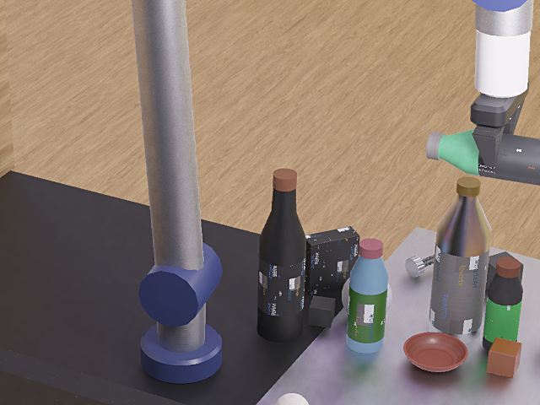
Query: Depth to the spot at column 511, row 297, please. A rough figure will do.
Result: 1.9 m
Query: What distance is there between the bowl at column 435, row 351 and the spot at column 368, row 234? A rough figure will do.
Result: 2.1 m
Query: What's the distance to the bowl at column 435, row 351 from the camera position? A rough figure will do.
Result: 2.0 m
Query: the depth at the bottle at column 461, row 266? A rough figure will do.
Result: 1.9 m
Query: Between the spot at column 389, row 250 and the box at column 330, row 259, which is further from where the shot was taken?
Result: The spot at column 389, row 250
